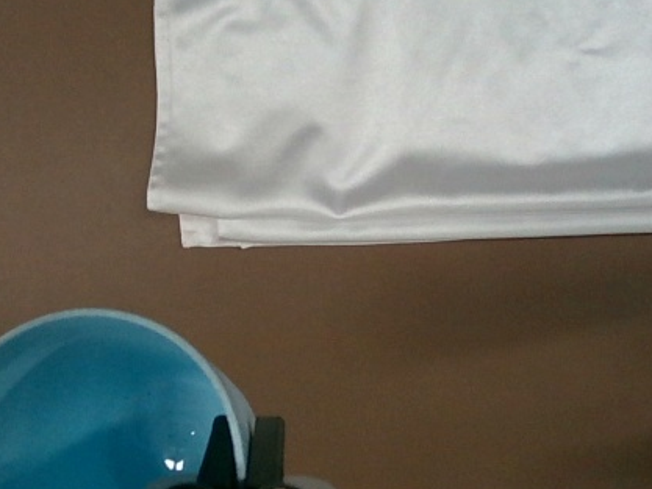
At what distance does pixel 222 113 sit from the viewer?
1.444 feet

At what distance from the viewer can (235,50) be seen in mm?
438

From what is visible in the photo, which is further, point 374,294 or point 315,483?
point 374,294

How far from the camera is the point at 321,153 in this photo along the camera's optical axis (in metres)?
0.438

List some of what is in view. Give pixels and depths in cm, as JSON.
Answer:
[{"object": "cup", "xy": [64, 428], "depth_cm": 17.3}]

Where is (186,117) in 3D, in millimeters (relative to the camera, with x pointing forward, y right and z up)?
(442, -103, 94)

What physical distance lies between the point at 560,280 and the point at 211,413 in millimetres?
320

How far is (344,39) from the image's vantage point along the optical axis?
17.09 inches

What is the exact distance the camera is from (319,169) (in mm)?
438

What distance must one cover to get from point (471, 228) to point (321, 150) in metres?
0.121

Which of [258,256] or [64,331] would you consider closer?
[64,331]

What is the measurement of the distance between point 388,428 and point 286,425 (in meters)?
0.077

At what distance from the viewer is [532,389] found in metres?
0.455

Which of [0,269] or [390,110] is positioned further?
[0,269]

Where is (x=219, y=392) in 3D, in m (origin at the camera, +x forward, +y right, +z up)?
(0.142, -0.025, -0.035)

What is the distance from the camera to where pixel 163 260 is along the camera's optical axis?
45.8 cm

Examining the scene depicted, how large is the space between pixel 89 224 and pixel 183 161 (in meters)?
0.092

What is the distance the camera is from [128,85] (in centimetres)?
44.7
